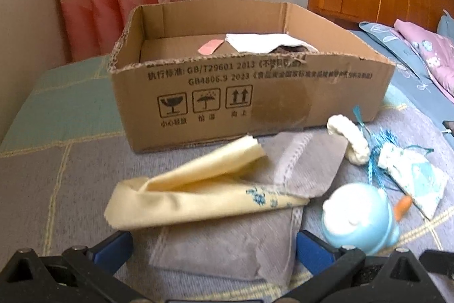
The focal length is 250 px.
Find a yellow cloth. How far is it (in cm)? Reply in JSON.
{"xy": [204, 188], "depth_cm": 14.3}
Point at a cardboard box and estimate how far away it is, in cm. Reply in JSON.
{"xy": [176, 96], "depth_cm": 16.3}
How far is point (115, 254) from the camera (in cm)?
11.5
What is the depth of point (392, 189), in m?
0.178
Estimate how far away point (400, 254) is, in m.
0.077
